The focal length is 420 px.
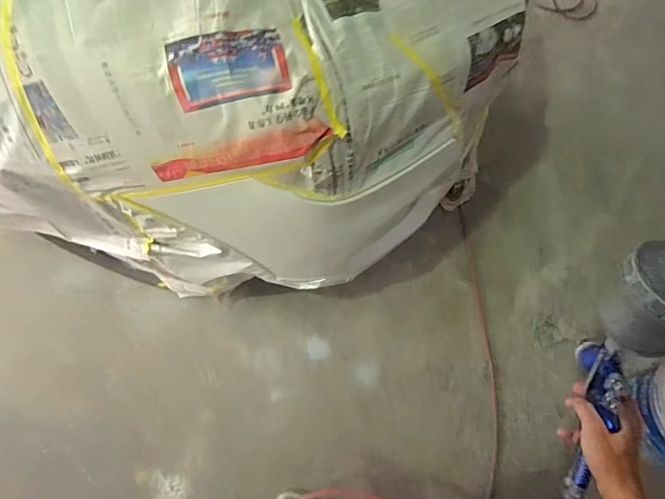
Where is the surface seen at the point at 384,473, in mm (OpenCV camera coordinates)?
(160, 650, 1285)

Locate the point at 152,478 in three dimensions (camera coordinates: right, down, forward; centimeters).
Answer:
(-50.9, 65.3, 133.7)

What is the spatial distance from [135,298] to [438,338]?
109.9 cm

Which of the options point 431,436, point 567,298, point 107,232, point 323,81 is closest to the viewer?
point 323,81

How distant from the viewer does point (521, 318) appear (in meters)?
1.459

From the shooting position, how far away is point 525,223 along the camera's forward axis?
62.91 inches

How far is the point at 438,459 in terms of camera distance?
1.289 meters

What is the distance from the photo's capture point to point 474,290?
1518 millimetres

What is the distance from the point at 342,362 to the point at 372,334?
0.144 meters

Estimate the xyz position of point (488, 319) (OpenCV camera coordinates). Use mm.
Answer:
(560, 245, 1472)

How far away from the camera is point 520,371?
1392mm

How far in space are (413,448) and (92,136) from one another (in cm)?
116.8

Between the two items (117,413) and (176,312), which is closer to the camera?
(117,413)

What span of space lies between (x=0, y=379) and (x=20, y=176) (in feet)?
3.064

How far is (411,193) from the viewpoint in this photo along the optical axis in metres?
1.164

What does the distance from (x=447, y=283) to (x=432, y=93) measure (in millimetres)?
904

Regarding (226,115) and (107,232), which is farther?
(107,232)

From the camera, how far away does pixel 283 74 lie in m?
0.672

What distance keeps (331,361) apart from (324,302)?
0.654 feet

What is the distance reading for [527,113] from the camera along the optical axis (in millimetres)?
1609

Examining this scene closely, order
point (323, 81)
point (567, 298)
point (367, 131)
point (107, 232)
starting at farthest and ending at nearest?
1. point (567, 298)
2. point (107, 232)
3. point (367, 131)
4. point (323, 81)

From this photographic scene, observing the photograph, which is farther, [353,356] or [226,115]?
[353,356]

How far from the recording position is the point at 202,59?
0.664 m
